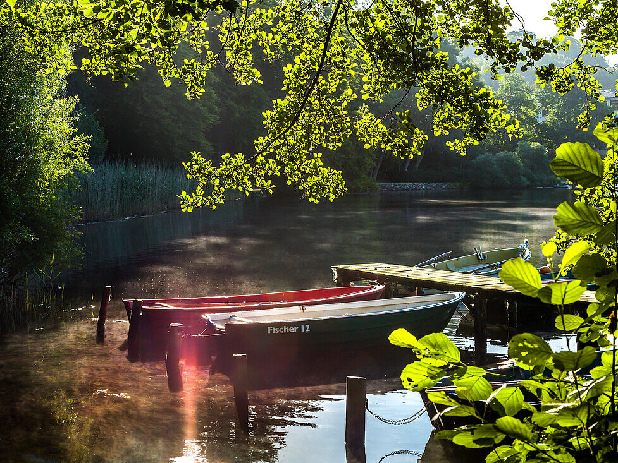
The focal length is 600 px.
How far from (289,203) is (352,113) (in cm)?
1136

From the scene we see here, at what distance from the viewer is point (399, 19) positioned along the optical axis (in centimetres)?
435

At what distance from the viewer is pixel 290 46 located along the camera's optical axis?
544cm

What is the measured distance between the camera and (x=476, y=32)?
4.09 m

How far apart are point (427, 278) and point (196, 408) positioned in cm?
649

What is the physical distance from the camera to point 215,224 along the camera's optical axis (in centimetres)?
3568

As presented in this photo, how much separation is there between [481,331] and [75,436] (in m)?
7.65

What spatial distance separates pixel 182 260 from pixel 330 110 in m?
18.6

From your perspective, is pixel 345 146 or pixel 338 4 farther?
pixel 345 146

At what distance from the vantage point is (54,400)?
8866 mm

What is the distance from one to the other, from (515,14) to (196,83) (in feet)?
9.55

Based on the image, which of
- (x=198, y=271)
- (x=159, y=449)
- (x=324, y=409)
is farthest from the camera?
(x=198, y=271)

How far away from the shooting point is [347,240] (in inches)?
1130

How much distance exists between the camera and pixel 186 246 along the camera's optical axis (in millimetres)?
26524

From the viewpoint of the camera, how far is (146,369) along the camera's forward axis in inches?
409

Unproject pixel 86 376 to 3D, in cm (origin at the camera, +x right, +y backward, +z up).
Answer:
(-372, -1002, -244)

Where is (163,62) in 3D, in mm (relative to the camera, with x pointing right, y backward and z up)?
(-1300, -5358, 1509)

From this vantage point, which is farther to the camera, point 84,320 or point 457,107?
point 84,320

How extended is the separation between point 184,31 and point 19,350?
9216 millimetres

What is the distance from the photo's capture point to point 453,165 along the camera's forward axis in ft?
249

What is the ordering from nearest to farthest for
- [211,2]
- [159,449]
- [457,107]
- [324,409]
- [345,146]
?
[211,2], [457,107], [159,449], [324,409], [345,146]

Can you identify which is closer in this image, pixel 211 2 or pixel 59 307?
pixel 211 2

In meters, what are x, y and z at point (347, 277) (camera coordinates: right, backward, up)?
(0.97, -15.25, -1.17)
